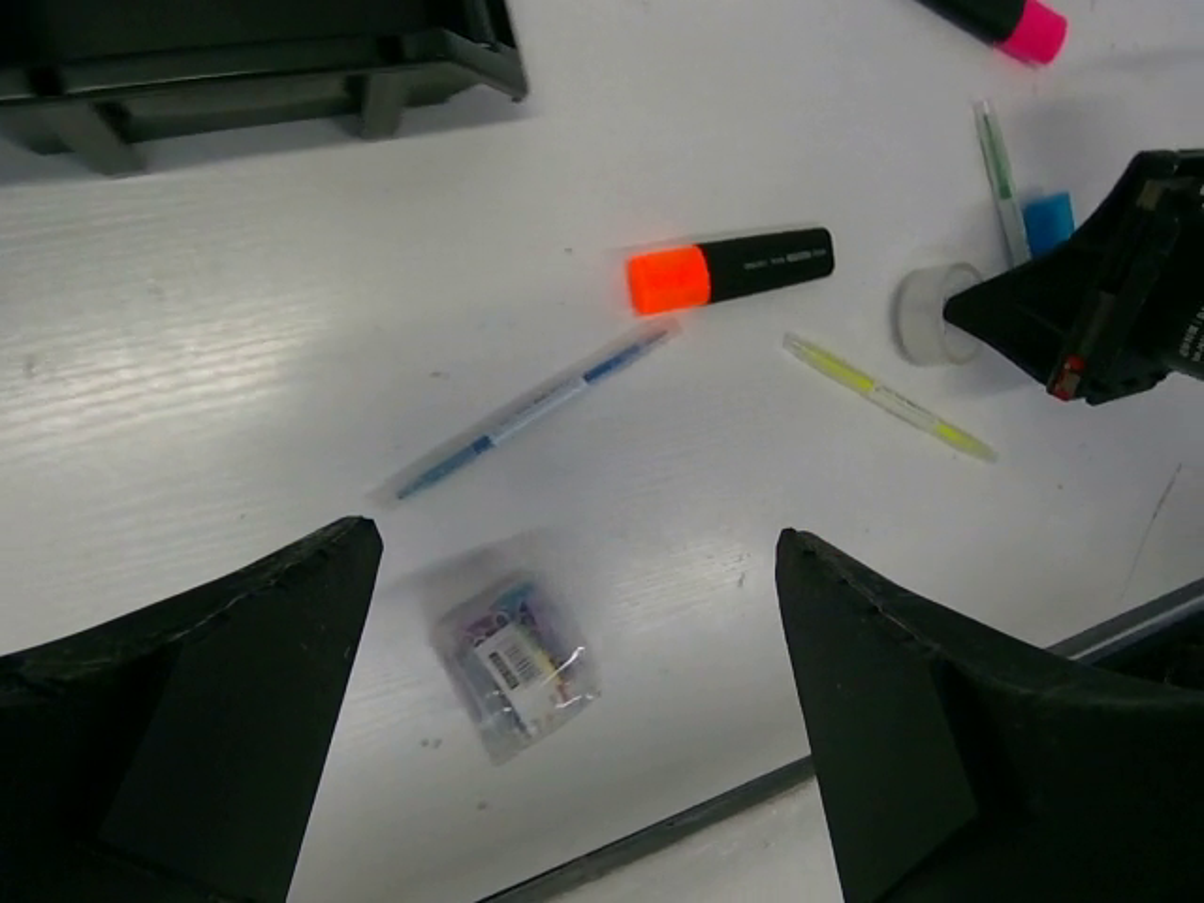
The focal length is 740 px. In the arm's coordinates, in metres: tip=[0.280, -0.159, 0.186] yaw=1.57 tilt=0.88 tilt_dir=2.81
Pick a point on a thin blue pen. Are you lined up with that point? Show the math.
Thin blue pen: pixel (546, 399)
Going straight down, the gripper lands at: (437, 472)
Offset right in the image ≈ 0.047 m
Offset up in the image ≈ 0.031 m
Image right, in the arm's axes = (cos(yaw), sin(yaw)) = (cos(1.57), sin(1.57)) = (0.001, 1.000)
Image up, in the arm's axes = (-sin(yaw), cos(yaw)) = (-1.000, 0.001)
Move = offset right * image right + offset up * image up = 0.047 * (0.001, 1.000) + 0.031 * (-1.000, 0.001) = (-0.031, 0.047) m
Target = tip + move = (0.280, -0.159) + (-0.031, 0.047) = (0.249, -0.112) m
Distance to move = sqrt((-0.031)^2 + 0.047^2) = 0.056 m
Lined up (within 0.02 m)? 0.056 >= 0.02, so no
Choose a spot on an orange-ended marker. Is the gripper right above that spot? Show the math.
Orange-ended marker: pixel (738, 268)
Going straight down, the gripper lands at: (437, 472)
Offset right in the image ≈ 0.131 m
Offset up in the image ≈ 0.091 m
Image right, in the arm's axes = (cos(yaw), sin(yaw)) = (cos(1.57), sin(1.57)) = (0.001, 1.000)
Image up, in the arm's axes = (-sin(yaw), cos(yaw)) = (-1.000, 0.001)
Move = offset right * image right + offset up * image up = 0.131 * (0.001, 1.000) + 0.091 * (-1.000, 0.001) = (-0.091, 0.131) m
Target = tip + move = (0.280, -0.159) + (-0.091, 0.131) = (0.189, -0.028) m
Distance to move = sqrt((-0.091)^2 + 0.131^2) = 0.160 m
Lined up (within 0.02 m)? 0.160 >= 0.02, so no
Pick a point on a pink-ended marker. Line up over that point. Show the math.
Pink-ended marker: pixel (1026, 29)
Going straight down, the gripper lands at: (437, 472)
Offset right in the image ≈ 0.294 m
Offset up in the image ≈ 0.223 m
Image right, in the arm's axes = (cos(yaw), sin(yaw)) = (cos(1.57), sin(1.57)) = (0.001, 1.000)
Image up, in the arm's axes = (-sin(yaw), cos(yaw)) = (-1.000, 0.001)
Move = offset right * image right + offset up * image up = 0.294 * (0.001, 1.000) + 0.223 * (-1.000, 0.001) = (-0.223, 0.294) m
Target = tip + move = (0.280, -0.159) + (-0.223, 0.294) = (0.057, 0.135) m
Distance to move = sqrt((-0.223)^2 + 0.294^2) = 0.369 m
Lined up to begin with (within 0.02 m)? 0.369 >= 0.02, so no
